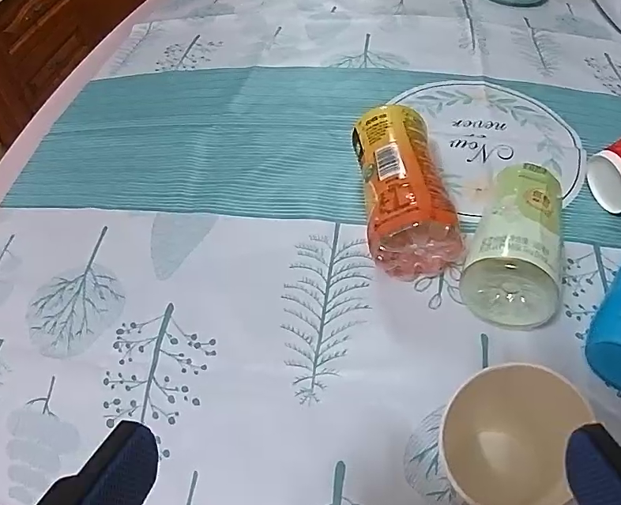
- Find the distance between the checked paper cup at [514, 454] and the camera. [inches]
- about 7.5 inches
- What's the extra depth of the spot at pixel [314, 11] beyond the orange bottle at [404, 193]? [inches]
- about 12.8 inches
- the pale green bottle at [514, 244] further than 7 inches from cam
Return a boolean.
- true
